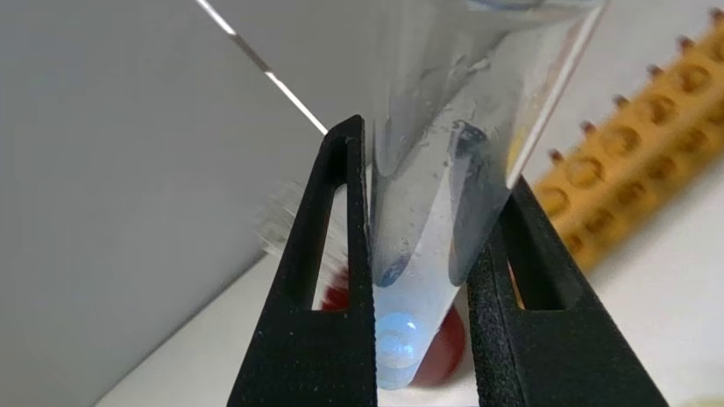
Which is the closer of the two, point (187,124) or point (642,95)?

Point (642,95).

At what distance from the camera does point (638,394) appear?

Its depth is about 7.1 centimeters.

I wonder if point (697,263) is further away from the camera than point (349,60).

no

Say the depth of point (3,175).

About 39.8 centimeters.

